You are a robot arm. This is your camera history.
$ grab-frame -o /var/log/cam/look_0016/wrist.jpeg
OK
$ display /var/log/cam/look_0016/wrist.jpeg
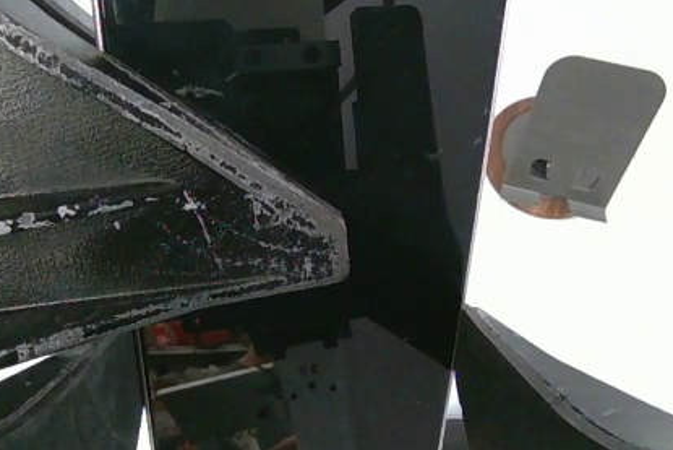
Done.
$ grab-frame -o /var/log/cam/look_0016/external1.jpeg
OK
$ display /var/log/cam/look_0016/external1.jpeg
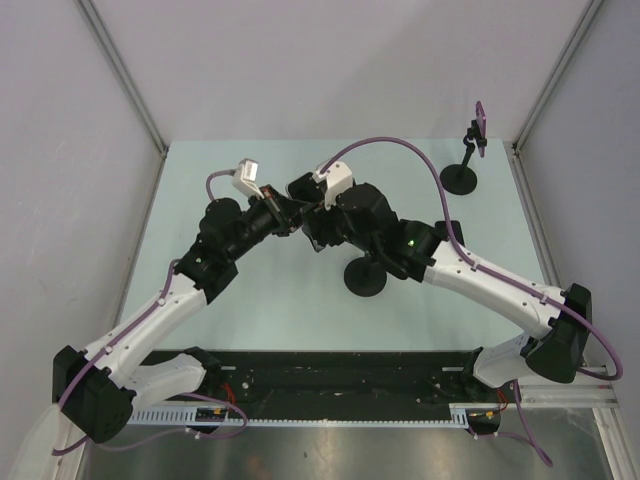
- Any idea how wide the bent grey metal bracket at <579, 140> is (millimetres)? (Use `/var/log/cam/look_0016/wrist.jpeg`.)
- approx. 67 millimeters
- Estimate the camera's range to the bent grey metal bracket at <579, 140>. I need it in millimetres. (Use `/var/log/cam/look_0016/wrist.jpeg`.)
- approx. 385 millimeters
